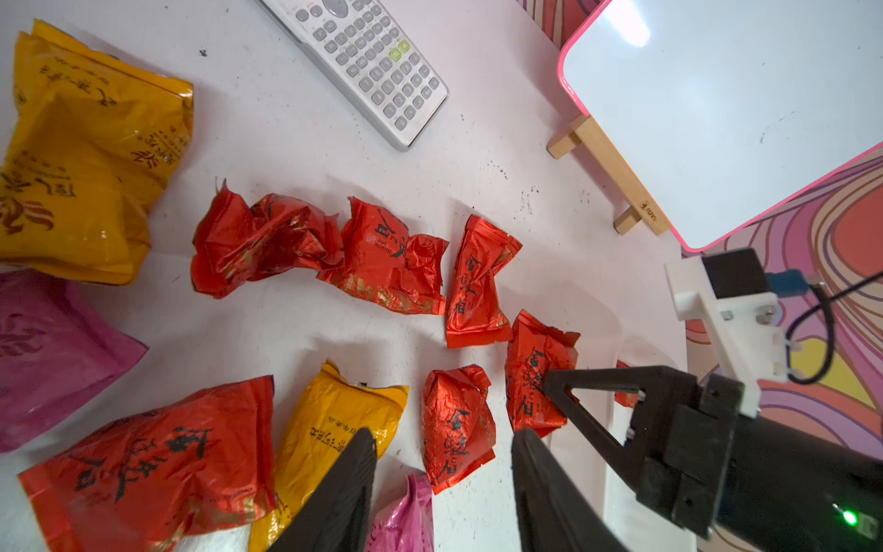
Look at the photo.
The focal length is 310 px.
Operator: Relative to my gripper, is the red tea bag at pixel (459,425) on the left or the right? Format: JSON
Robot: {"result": "right"}
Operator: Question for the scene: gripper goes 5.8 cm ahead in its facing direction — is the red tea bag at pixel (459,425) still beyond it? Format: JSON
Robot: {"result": true}
